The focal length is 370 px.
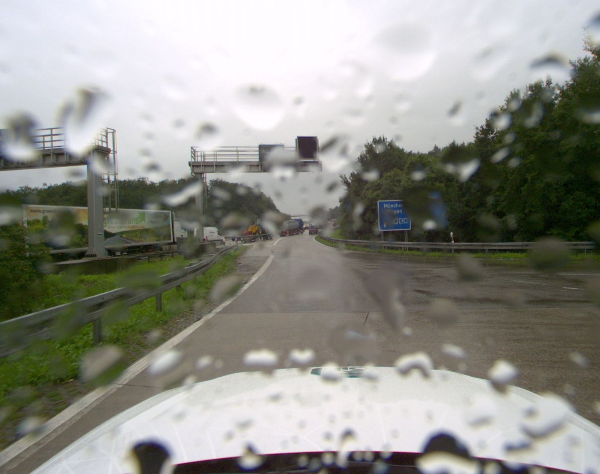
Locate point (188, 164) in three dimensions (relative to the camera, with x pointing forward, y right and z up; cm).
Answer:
(2533, -726, 478)

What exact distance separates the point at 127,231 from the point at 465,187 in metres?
33.2

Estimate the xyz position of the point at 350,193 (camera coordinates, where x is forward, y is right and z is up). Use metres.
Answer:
(49.82, 7.06, 5.94)

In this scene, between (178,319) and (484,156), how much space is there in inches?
1510

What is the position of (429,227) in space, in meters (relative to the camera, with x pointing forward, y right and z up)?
(30.29, 11.07, 0.82)

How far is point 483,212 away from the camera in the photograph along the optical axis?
35.1m

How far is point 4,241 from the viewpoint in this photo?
23.1 ft

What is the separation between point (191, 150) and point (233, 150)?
2838mm

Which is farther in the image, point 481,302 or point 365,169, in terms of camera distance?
point 365,169

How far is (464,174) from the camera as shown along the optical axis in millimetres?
45143

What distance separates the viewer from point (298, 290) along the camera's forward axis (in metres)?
9.68

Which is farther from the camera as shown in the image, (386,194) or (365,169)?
(365,169)

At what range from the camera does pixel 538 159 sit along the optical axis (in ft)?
85.7

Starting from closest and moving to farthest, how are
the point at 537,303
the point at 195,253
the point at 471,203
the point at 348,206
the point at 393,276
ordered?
the point at 537,303 → the point at 393,276 → the point at 195,253 → the point at 471,203 → the point at 348,206

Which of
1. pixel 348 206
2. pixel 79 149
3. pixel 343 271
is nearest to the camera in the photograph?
pixel 343 271

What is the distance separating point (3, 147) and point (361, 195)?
3138 centimetres

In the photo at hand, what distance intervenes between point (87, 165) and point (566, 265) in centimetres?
2287

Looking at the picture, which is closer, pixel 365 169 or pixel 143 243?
pixel 143 243

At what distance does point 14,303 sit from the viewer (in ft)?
22.8

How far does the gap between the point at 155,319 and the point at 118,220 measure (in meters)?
24.6

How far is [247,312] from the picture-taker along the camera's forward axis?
6965mm

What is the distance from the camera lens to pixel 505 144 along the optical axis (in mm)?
28883

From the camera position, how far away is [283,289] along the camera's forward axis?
383 inches
